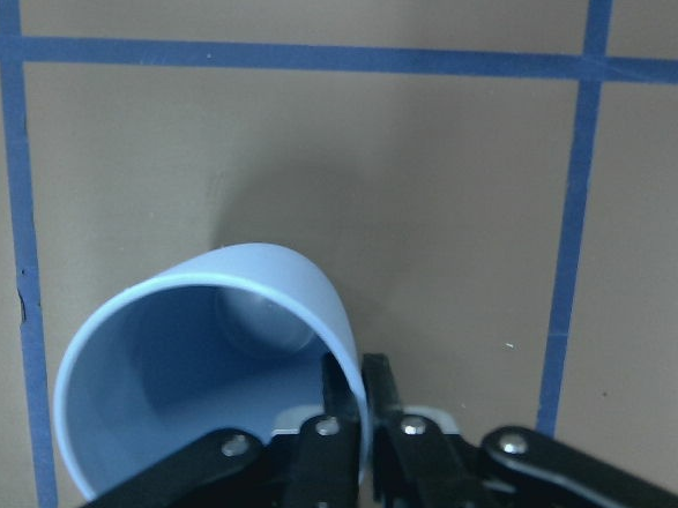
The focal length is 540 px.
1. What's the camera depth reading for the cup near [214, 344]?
0.225 m.
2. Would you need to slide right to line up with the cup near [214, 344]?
No.
